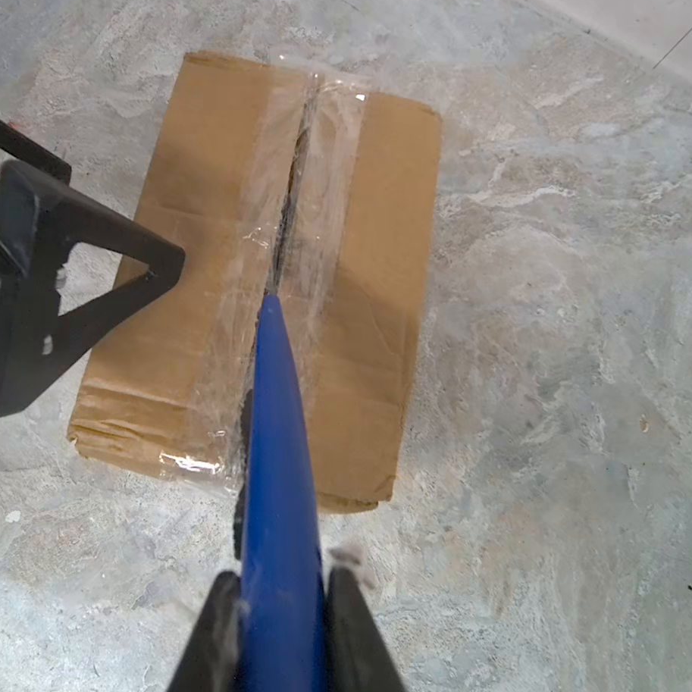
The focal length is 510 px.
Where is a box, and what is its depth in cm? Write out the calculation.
Location: (292, 170)
Edge pixels: (225, 484), (308, 70)
Apparent span = √((308 − 225)² + (484 − 70)²) = 422 px
True span ≈ 18.1 cm
Distance = focal length × true span ÷ apparent span = 510 × 18.1 ÷ 422 = 21.9 cm
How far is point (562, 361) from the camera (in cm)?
38.5
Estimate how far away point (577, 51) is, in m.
0.475
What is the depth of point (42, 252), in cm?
13.4
